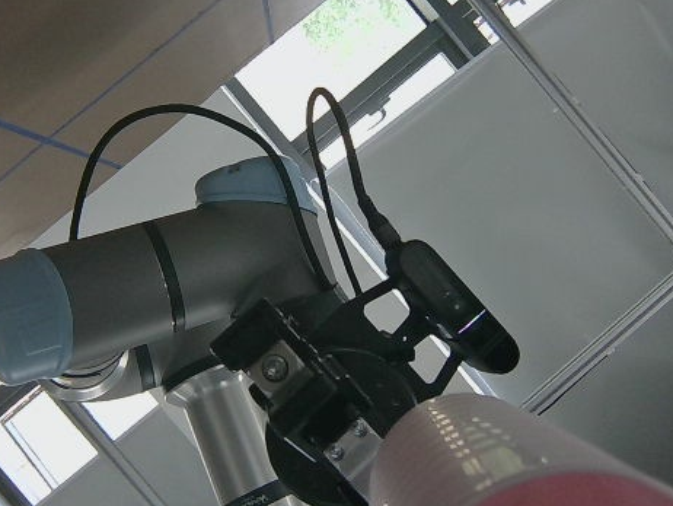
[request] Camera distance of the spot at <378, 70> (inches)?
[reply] Around 109.4 in.
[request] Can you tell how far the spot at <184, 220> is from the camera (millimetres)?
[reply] Around 453 mm.
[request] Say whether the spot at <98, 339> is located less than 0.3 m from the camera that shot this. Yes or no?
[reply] No.
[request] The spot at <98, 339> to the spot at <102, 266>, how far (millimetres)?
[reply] Around 45 mm.
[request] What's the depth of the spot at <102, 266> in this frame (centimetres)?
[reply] Around 41.8 cm.
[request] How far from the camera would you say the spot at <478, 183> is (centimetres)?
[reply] Around 265.5 cm.
